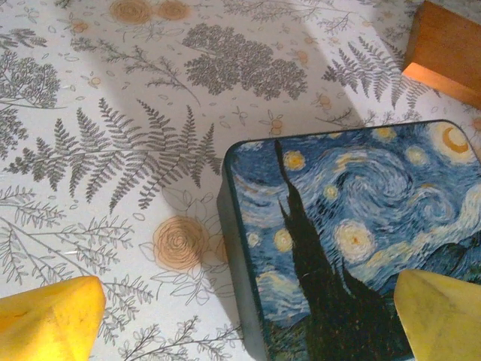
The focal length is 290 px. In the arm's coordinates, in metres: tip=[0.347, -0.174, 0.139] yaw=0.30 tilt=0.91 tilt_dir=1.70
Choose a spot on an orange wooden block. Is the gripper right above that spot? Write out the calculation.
Orange wooden block: pixel (448, 49)
Where the gripper would land: (210, 304)
Gap right in the picture ≈ 0.258 m
Gap up in the picture ≈ 0.268 m
Picture right, in the arm's axes = (cos(yaw), sin(yaw)) = (cos(0.30), sin(0.30)) = (0.955, 0.296)
Picture up, in the arm's axes = (-sin(yaw), cos(yaw)) = (-0.296, 0.955)
Move = gap right · picture right + gap up · picture up = 0.258 · (0.955, 0.296) + 0.268 · (-0.296, 0.955) = (0.167, 0.332) m
New position = tip + move = (0.347, -0.174) + (0.167, 0.332) = (0.514, 0.158) m
Distance to move = √(0.167² + 0.332²) = 0.372 m
Lined up (within 0.02 m)? 0.372 ≥ 0.02, so no
